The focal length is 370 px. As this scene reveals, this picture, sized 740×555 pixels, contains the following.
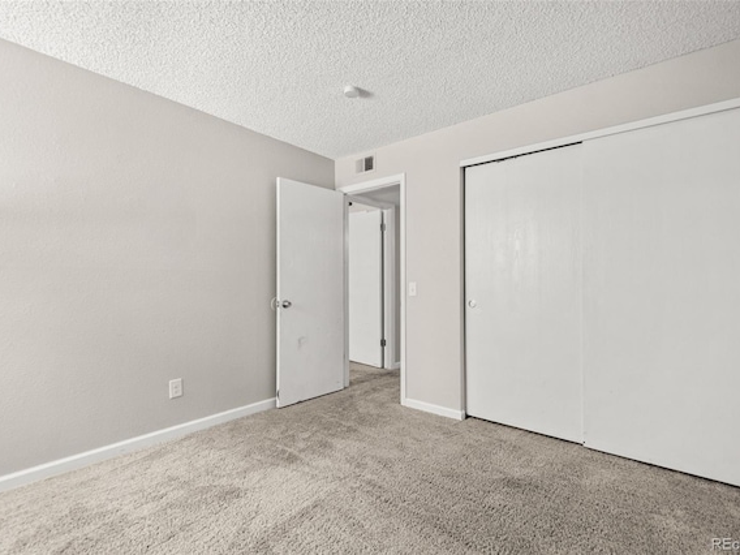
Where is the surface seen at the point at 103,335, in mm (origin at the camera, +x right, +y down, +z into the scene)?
(-1648, 359, 2337)

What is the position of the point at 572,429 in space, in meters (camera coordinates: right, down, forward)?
(1.36, 1.02, 2.44)

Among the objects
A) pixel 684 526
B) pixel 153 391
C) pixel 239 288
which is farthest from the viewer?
pixel 239 288

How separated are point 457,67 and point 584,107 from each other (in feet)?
2.99

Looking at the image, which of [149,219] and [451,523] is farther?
[149,219]

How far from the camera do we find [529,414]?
2.64 m

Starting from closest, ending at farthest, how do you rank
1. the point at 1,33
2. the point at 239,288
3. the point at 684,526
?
the point at 684,526 < the point at 1,33 < the point at 239,288

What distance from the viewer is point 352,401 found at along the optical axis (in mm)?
3359

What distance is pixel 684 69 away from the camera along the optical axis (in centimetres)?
205

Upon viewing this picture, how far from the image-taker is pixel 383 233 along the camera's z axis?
15.3ft

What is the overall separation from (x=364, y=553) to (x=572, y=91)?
2878mm

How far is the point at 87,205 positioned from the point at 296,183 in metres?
1.53

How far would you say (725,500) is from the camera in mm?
1777

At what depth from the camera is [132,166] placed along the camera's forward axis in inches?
97.6

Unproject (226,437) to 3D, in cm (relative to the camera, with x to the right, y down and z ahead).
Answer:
(-101, 113, 264)

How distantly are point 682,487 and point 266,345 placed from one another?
2912mm

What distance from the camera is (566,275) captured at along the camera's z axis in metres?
2.47

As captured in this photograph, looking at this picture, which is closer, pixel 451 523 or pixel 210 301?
pixel 451 523

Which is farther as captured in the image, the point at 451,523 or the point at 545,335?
the point at 545,335

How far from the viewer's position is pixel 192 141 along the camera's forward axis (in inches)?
109

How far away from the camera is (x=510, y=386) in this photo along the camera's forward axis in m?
2.73

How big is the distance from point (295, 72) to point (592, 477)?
2.90 m

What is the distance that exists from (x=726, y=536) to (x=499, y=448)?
1.08 metres
